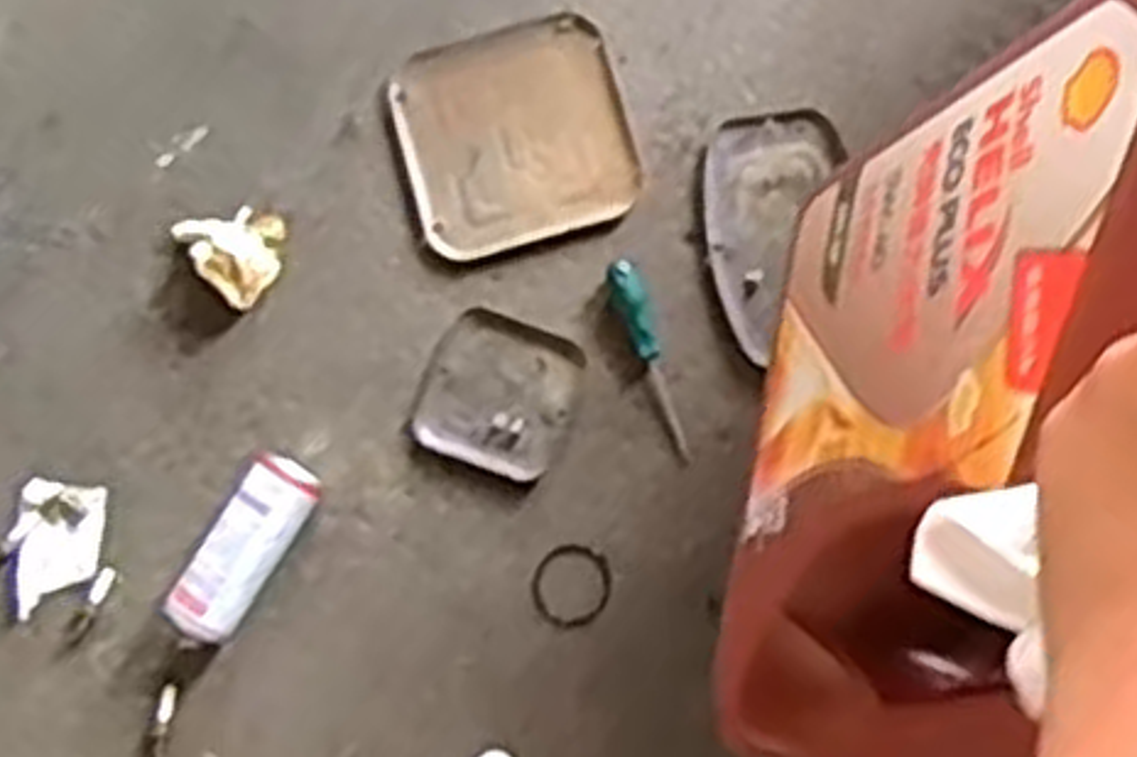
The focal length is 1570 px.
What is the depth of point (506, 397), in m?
1.44
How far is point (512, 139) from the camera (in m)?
1.49
